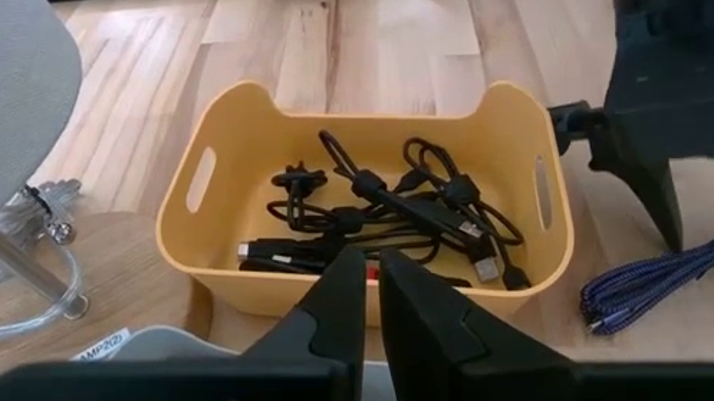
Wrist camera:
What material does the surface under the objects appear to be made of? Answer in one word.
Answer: Wood
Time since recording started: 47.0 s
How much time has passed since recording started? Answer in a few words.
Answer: 47.0 seconds
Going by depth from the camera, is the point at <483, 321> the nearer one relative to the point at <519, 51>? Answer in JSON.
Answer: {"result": true}
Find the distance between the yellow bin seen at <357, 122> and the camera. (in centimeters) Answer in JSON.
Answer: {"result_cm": 31.7}
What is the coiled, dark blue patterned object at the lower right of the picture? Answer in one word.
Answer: Cable
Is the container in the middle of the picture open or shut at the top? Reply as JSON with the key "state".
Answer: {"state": "open"}
